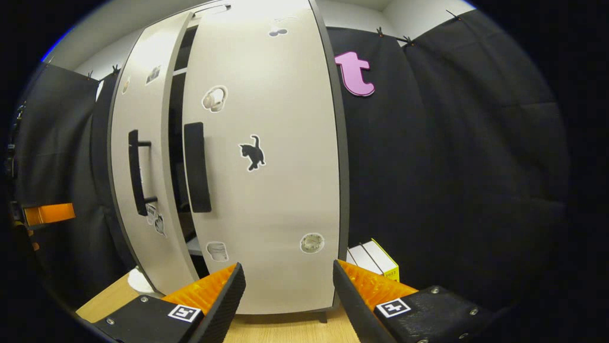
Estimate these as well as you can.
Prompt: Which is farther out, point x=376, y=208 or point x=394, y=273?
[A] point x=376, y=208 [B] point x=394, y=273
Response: [A]

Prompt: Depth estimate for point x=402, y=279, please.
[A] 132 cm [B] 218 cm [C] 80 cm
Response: [C]

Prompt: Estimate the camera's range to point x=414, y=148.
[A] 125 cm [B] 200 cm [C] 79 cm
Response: [C]

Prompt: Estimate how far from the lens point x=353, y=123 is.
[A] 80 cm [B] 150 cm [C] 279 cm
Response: [A]

